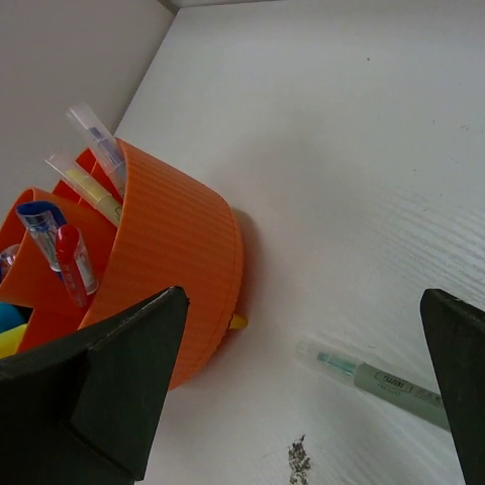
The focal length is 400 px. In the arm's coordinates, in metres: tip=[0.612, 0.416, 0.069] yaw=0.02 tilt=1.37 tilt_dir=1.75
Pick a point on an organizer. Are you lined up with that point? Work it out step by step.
Organizer: at (178, 237)
Going straight down, the gripper lands at: (375, 325)
Gap right in the image ≈ -0.072 m
Gap up in the image ≈ 0.043 m
Image right, in the arm's axes = (cos(yaw), sin(yaw)) = (cos(0.02), sin(0.02)) = (1.000, 0.020)
Image up, in the arm's axes = (-sin(yaw), cos(yaw)) = (-0.020, 1.000)
Move = gap right × image right + gap up × image up = -0.072 × (1.000, 0.020) + 0.043 × (-0.020, 1.000) = (-0.073, 0.042) m
Goal = tip + move = (0.612, 0.416) + (-0.073, 0.042) = (0.539, 0.458) m
Distance to move = √((-0.073)² + 0.042²) = 0.084 m
Lined up (within 0.02 m)? 0.084 ≥ 0.02, so no
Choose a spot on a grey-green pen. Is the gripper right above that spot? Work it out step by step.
Grey-green pen: at (416, 399)
Going straight down, the gripper lands at: (375, 325)
Gap right in the image ≈ 0.016 m
Gap up in the image ≈ -0.033 m
Image right, in the arm's axes = (cos(yaw), sin(yaw)) = (cos(0.02), sin(0.02)) = (1.000, 0.020)
Image up, in the arm's axes = (-sin(yaw), cos(yaw)) = (-0.020, 1.000)
Move = gap right × image right + gap up × image up = 0.016 × (1.000, 0.020) + (-0.033) × (-0.020, 1.000) = (0.017, -0.033) m
Goal = tip + move = (0.612, 0.416) + (0.017, -0.033) = (0.629, 0.383) m
Distance to move = √(0.017² + (-0.033)²) = 0.037 m
Lined up (within 0.02 m)? 0.037 ≥ 0.02, so no
